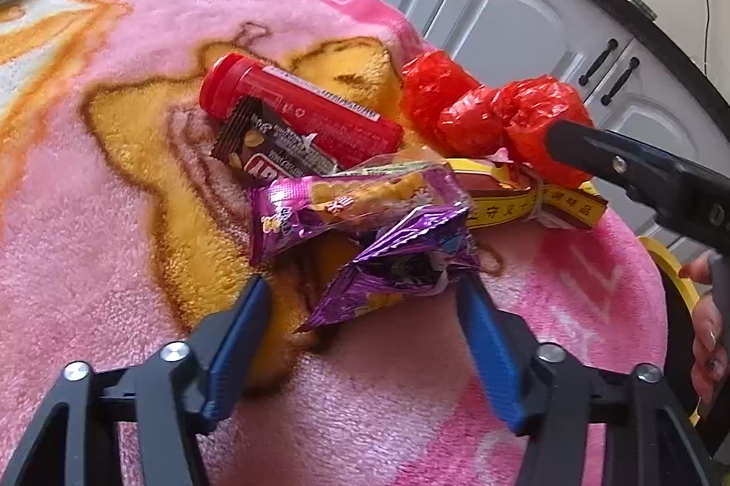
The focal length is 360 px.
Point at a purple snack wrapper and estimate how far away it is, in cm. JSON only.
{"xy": [292, 211], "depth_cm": 11.7}
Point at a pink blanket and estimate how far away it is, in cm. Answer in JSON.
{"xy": [68, 218], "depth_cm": 10.2}
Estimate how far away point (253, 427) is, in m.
0.088
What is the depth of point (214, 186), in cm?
13.7
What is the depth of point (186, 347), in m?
0.074
